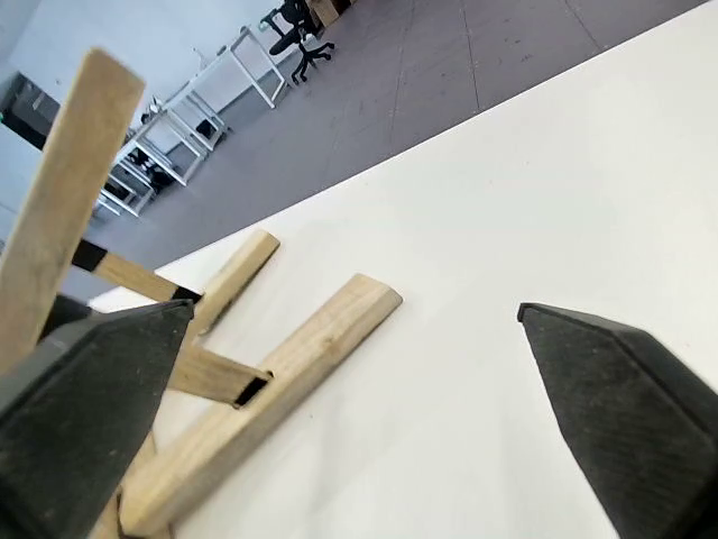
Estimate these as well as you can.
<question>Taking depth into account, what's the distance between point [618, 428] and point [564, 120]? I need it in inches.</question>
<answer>Estimated: 10.1 in.</answer>
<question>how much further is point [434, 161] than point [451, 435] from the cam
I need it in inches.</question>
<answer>Something like 5.8 in.</answer>
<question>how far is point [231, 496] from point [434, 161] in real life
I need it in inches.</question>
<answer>The distance is about 11.8 in.</answer>
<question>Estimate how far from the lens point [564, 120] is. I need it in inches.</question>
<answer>That's 9.7 in.</answer>
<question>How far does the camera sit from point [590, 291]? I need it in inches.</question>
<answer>6.6 in from the camera.</answer>
